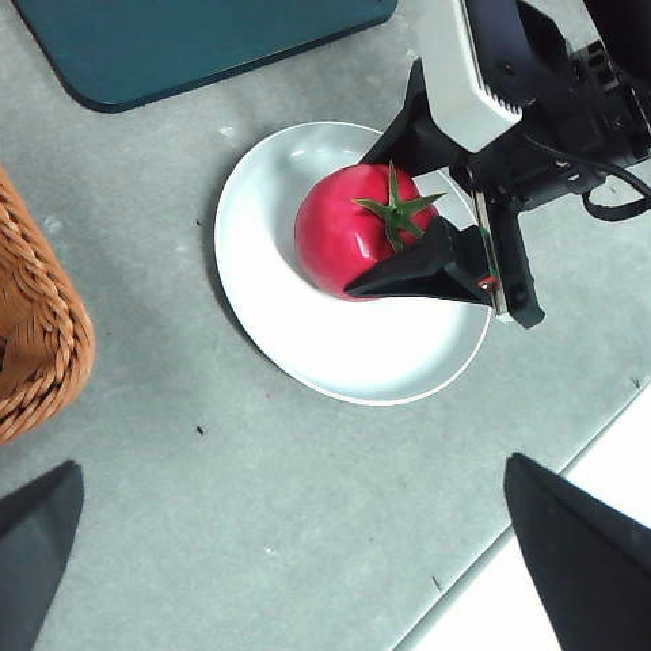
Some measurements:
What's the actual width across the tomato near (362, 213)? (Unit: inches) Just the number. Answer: 3.0
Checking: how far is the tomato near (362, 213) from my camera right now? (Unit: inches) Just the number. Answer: 12.9
